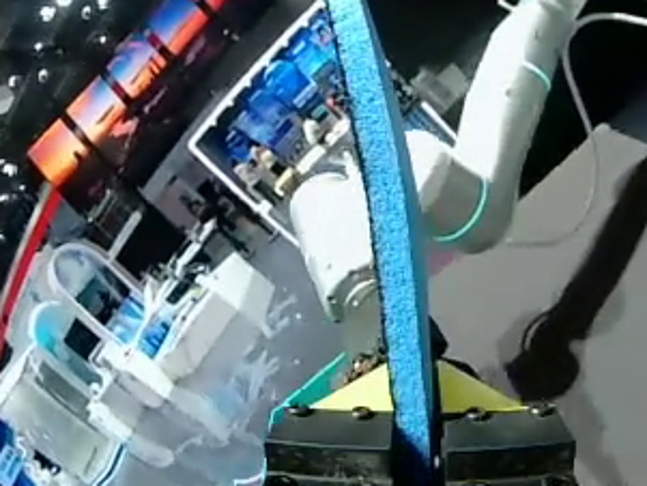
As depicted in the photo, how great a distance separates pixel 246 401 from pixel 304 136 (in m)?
3.478

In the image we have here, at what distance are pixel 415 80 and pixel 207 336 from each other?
13.475 feet

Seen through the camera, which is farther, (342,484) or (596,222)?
(596,222)

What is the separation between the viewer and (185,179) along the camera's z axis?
6491mm

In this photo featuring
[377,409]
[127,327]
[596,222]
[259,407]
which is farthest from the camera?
[127,327]

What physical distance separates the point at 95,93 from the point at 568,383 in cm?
701.0

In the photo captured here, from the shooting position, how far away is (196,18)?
5560mm

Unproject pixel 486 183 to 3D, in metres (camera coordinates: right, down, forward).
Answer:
(0.170, -0.062, 0.454)

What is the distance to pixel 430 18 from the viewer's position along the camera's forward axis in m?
2.091

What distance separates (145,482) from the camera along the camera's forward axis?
4.573 metres

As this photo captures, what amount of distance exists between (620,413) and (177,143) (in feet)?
21.620

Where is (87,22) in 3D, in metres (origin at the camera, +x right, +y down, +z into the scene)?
(-3.606, -2.914, 5.358)

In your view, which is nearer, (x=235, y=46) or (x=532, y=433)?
(x=532, y=433)

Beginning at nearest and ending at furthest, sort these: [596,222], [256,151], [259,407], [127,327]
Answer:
[596,222] < [259,407] < [127,327] < [256,151]

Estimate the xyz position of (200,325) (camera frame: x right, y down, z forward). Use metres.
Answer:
(-1.501, 0.990, 5.301)

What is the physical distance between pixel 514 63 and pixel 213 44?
6.101m

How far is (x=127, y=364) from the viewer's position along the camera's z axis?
4956mm

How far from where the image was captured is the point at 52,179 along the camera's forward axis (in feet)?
20.952

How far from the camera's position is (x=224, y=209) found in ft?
21.626

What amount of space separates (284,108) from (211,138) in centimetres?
115.7

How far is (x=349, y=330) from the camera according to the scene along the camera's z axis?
0.414m

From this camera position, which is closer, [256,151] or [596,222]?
[596,222]

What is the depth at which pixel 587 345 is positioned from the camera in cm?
55.0
